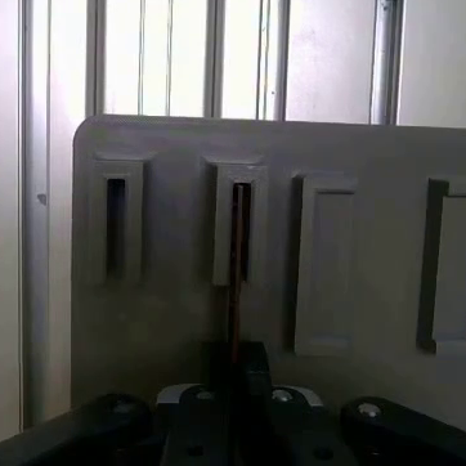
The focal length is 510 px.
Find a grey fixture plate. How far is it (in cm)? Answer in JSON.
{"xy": [397, 287], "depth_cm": 17.1}
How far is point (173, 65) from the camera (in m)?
0.169
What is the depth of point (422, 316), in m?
0.171
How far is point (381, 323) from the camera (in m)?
0.172
